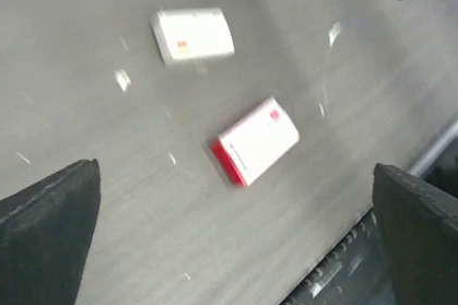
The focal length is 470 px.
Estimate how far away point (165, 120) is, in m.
0.330
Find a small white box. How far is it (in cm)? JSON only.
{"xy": [190, 30], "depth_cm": 34.4}
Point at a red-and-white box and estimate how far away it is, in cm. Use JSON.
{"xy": [248, 148], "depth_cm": 34.4}
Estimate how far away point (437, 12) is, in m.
0.600
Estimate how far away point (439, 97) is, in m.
0.542
